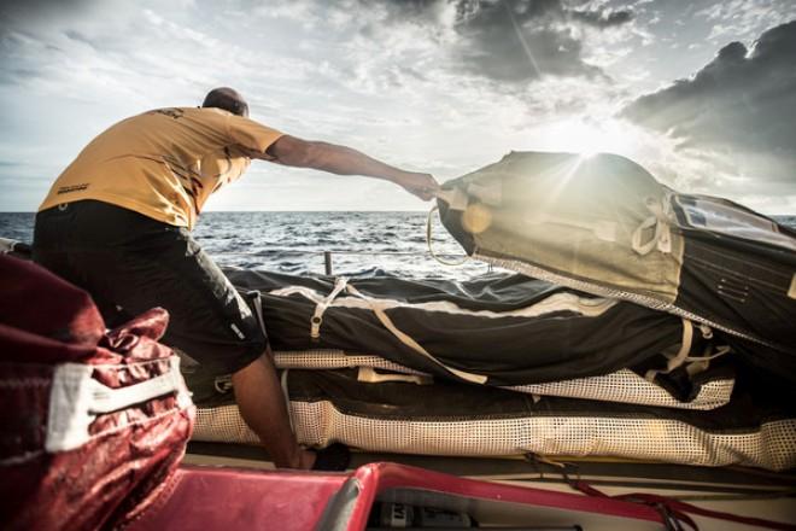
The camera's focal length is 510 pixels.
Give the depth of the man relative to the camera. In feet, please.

Around 4.5 feet.

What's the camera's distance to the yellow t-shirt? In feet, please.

Around 4.9 feet.

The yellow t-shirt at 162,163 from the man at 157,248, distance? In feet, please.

Around 0.9 feet.

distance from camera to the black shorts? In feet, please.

Around 4.4 feet.

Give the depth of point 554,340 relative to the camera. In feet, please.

Around 4.6 feet.

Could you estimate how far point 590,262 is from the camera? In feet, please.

Around 4.8 feet.

